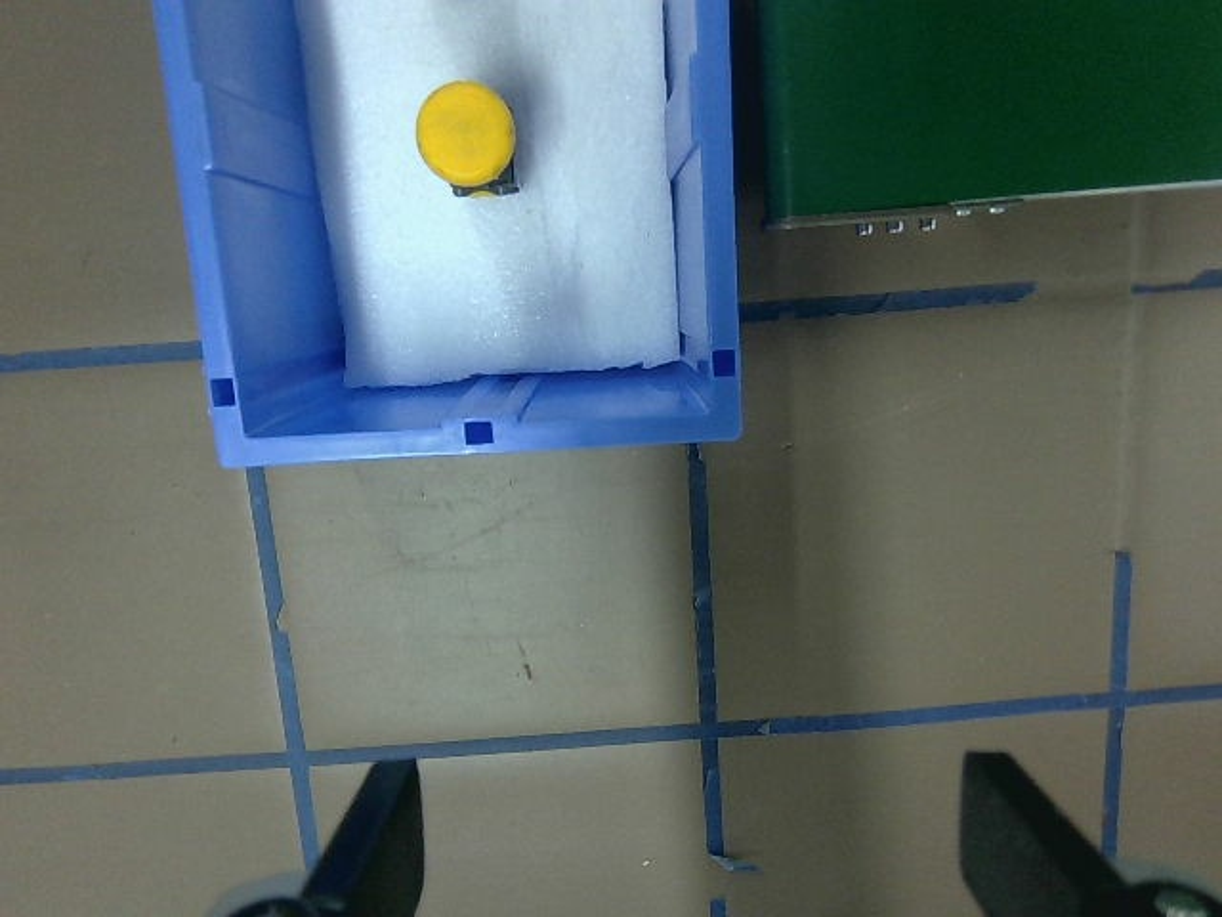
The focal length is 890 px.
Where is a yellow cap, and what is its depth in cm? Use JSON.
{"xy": [464, 125], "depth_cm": 34.3}
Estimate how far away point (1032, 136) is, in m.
0.382
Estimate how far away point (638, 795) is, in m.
0.524
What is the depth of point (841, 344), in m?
0.473
